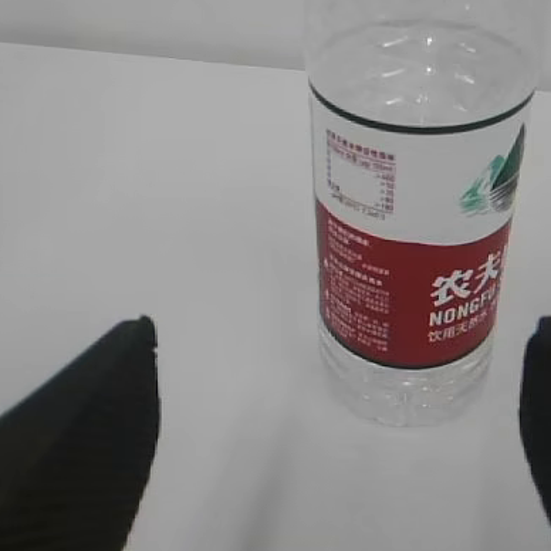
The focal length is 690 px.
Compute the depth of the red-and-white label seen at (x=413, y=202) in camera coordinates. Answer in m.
about 0.181 metres
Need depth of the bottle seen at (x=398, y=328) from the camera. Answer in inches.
about 8.3 inches
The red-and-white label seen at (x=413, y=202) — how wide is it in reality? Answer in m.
about 0.055 metres
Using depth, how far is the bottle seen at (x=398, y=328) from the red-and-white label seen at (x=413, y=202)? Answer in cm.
about 4.8 centimetres
